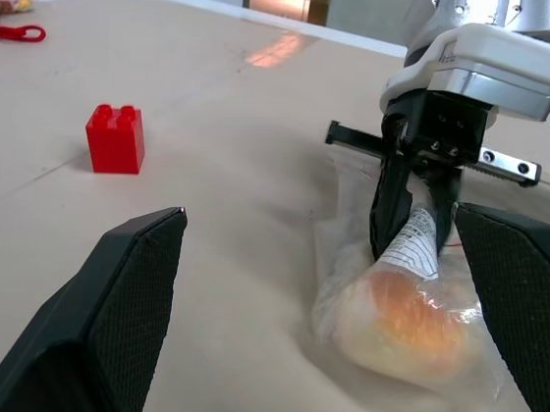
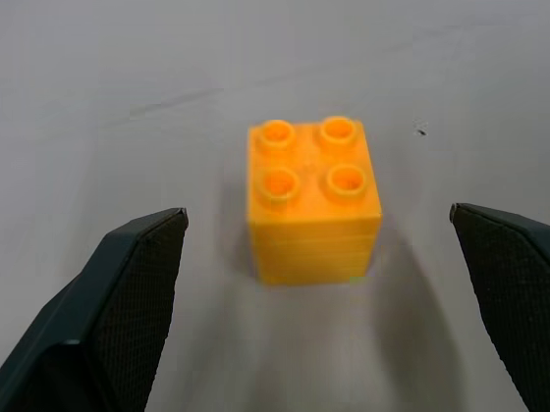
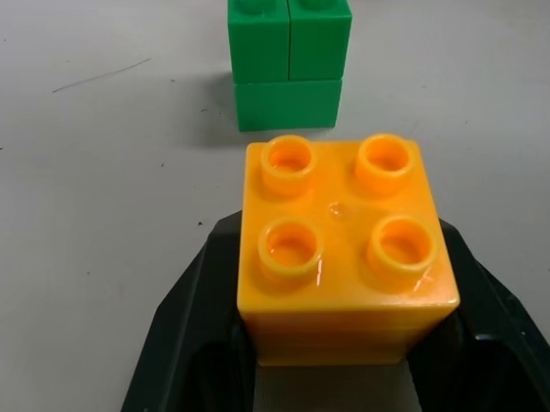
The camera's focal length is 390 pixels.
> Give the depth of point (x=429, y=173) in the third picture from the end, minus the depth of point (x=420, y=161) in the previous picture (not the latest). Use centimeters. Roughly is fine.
5 cm
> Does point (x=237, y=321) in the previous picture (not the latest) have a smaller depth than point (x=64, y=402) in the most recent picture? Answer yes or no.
no
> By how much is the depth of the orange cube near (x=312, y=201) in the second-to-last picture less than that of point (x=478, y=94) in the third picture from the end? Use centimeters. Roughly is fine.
4 cm
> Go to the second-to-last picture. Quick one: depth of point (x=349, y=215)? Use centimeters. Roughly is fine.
~10 cm
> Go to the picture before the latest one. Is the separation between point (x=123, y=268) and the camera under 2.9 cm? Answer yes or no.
no
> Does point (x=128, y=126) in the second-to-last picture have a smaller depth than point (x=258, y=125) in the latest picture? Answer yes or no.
no
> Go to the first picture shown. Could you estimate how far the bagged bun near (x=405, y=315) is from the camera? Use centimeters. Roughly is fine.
~16 cm
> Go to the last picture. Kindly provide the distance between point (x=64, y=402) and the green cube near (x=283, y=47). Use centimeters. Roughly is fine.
~10 cm
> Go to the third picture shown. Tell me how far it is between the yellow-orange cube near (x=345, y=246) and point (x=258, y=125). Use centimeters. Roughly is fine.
~7 cm
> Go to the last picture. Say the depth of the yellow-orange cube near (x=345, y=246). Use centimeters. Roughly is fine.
~6 cm
